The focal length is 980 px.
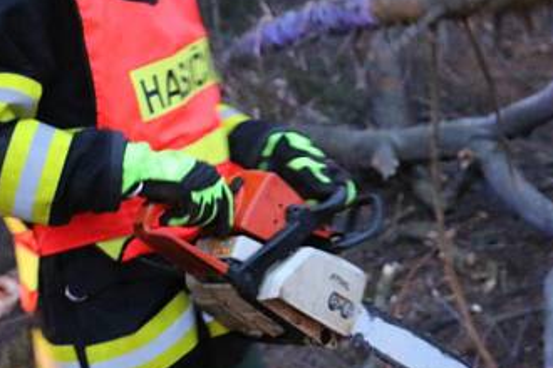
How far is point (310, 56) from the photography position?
5396 millimetres

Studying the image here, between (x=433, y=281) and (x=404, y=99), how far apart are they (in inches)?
55.3

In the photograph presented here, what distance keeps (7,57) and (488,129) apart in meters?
3.50

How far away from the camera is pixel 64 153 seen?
1745mm

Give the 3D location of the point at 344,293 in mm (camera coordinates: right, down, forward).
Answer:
(133, 212, 1928)

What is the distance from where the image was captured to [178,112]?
6.70 ft

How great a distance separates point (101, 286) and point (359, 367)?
223 cm

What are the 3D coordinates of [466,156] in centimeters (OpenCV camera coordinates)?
(98, -14, 499)

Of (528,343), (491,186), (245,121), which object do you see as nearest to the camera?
(245,121)

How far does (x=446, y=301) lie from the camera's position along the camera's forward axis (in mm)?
4375

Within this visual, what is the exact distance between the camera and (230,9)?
1164cm

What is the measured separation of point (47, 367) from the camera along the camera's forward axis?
198cm

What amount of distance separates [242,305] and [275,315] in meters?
0.06

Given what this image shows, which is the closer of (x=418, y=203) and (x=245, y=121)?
(x=245, y=121)

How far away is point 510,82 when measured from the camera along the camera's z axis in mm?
5306

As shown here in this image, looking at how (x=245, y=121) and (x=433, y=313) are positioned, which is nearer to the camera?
(x=245, y=121)

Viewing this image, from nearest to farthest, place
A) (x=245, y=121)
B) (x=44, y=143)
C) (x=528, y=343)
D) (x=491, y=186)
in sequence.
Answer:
(x=44, y=143) → (x=245, y=121) → (x=528, y=343) → (x=491, y=186)

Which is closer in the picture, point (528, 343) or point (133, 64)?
point (133, 64)

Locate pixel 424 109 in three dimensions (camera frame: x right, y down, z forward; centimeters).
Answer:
(98, -49, 644)

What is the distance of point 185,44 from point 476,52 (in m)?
0.61

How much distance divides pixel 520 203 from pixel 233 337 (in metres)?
2.75

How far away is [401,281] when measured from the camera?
4.77m

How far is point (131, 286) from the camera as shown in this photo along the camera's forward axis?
1.92m
